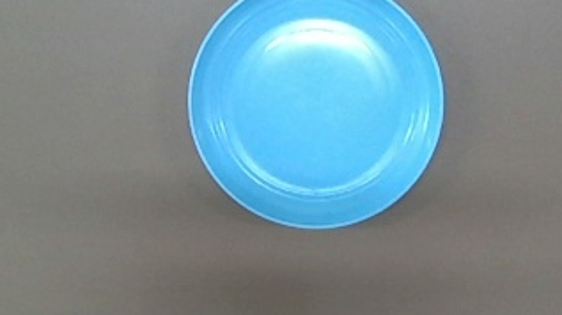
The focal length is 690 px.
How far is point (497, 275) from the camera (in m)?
0.580
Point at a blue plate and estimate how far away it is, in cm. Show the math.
Pixel: (316, 96)
Edge pixels: (188, 101), (442, 101)
Span in pixels = 442 − 188 = 254 px
Actual span ≈ 19.7 cm
Depth = focal length × actual span / span in pixels = 690 × 19.7 / 254 = 53.5 cm
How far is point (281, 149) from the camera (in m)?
0.554
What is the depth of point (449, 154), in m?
0.564
